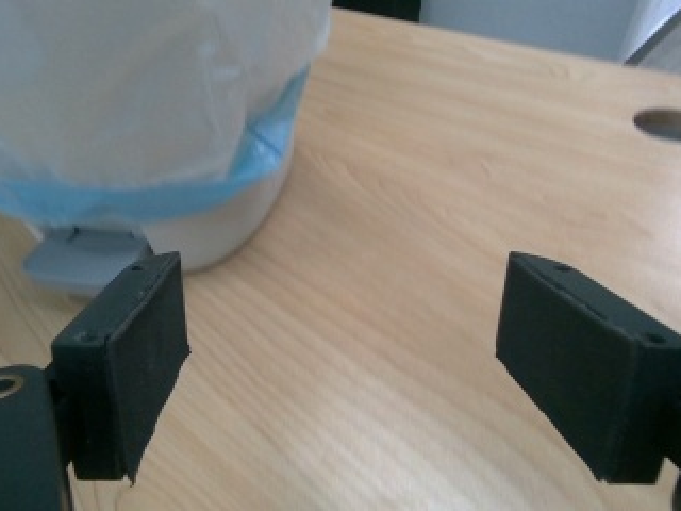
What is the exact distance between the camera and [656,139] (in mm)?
341

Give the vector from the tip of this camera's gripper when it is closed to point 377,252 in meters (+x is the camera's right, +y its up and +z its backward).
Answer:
(0.022, 0.008, -0.163)

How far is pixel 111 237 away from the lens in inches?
9.98

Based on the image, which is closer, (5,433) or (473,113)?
(5,433)

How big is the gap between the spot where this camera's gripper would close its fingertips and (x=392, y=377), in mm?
119

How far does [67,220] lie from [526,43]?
1.808m

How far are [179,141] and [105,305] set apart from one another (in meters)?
0.140

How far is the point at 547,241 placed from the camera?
0.275 meters

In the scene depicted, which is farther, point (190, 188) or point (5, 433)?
point (190, 188)

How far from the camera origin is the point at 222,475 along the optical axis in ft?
0.617

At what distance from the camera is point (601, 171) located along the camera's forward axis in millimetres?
318

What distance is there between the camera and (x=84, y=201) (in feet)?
0.684

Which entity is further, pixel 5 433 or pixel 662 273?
pixel 662 273

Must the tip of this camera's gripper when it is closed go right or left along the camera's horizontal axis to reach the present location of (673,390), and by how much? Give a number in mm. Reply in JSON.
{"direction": "right", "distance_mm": 49}

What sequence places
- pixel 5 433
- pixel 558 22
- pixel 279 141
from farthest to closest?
1. pixel 558 22
2. pixel 279 141
3. pixel 5 433

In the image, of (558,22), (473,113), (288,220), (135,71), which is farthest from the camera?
(558,22)

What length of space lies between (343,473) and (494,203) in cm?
19.2

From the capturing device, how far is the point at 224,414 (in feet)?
0.679

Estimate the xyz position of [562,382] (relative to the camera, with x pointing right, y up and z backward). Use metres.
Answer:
(0.039, -0.022, -0.085)

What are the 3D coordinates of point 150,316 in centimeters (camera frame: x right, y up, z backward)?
(-3.3, -1.0, -7.7)

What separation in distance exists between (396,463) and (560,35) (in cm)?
178.2

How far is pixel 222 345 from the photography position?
233mm

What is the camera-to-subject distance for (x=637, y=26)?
5.115 ft

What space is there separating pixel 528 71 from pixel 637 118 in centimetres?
10.5

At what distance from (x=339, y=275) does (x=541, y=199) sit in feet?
0.461

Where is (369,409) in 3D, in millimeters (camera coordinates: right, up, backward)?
(12, -68, -207)

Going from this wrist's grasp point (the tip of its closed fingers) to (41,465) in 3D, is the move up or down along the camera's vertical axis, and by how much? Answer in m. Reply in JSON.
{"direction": "down", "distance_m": 0.017}
